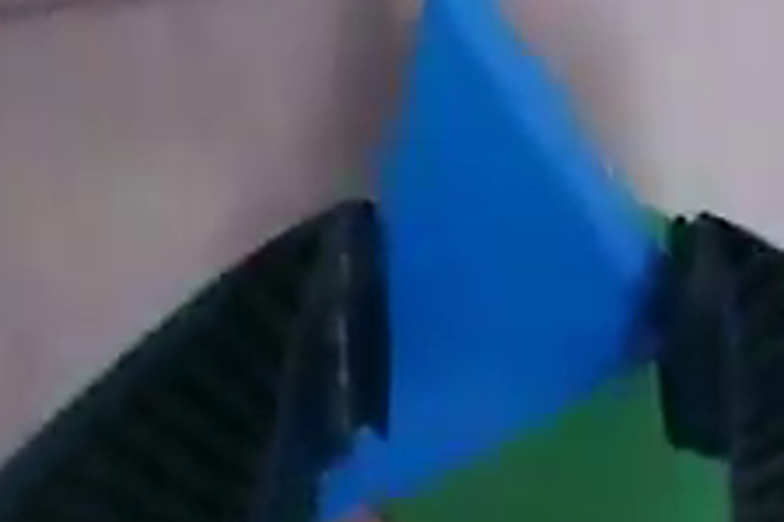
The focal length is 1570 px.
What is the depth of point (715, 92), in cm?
13.2
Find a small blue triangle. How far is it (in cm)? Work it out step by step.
Pixel: (523, 250)
Edges: (387, 234), (645, 282)
Size in pixels = sqrt((645 - 387)^2 + (282 - 234)^2) = 262 px
Physical size ≈ 2.1 cm
Depth = focal length * physical size / size in pixels = 1570 * 2.1 / 262 = 12.6 cm
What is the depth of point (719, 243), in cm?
12.2
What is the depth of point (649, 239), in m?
0.127
